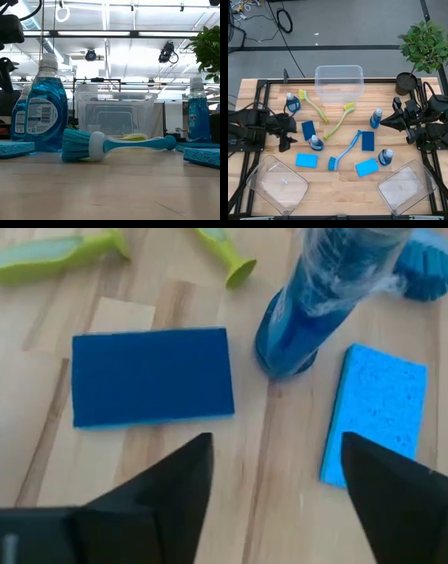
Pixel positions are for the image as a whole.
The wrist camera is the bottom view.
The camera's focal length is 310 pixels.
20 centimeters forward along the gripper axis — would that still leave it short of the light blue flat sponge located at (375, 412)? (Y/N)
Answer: N
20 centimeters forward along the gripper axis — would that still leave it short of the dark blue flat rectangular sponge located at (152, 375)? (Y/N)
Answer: N
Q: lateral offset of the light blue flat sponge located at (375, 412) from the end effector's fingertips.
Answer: right: 3.1 inches
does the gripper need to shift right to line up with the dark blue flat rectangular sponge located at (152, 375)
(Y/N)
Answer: N
